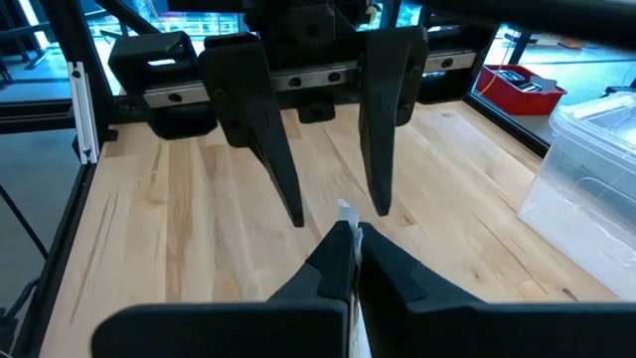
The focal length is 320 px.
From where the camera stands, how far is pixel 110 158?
47.7cm

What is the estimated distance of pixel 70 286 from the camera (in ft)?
1.04

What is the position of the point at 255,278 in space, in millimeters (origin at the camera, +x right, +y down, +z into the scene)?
(-73, 105, 342)

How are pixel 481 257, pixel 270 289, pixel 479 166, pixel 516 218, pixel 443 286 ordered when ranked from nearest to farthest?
pixel 443 286, pixel 270 289, pixel 481 257, pixel 516 218, pixel 479 166

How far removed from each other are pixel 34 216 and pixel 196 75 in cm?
156.6

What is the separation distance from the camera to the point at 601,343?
0.120 ft

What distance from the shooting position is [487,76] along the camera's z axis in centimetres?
254.4

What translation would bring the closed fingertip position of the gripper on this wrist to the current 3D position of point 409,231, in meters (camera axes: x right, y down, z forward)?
(0.099, 0.048, 0.304)

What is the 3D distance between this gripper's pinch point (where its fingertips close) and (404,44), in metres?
0.09

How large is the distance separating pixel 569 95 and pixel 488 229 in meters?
3.15

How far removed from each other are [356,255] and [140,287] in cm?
31.7

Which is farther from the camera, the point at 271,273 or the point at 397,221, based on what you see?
the point at 397,221

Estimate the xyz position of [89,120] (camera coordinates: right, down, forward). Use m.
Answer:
(-0.347, -0.087, 0.473)

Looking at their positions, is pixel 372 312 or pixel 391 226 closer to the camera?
pixel 372 312

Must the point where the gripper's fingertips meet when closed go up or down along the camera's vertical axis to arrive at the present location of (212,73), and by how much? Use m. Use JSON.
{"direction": "up", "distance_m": 0.065}

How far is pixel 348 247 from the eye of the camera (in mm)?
85

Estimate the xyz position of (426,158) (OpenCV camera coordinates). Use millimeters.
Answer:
(173, -35, 543)

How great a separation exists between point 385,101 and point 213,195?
341 millimetres

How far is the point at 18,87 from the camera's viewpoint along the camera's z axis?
219.4 cm

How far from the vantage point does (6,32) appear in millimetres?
2202

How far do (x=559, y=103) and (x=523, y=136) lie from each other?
8.613 ft

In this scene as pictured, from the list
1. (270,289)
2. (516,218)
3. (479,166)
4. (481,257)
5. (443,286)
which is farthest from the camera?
(479,166)

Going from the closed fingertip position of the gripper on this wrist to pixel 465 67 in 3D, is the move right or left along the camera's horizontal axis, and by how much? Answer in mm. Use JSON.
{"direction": "right", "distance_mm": 66}

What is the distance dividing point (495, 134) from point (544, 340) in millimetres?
674

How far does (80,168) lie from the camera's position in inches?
17.84

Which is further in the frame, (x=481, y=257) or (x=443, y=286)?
(x=481, y=257)

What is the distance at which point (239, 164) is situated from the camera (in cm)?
49.1
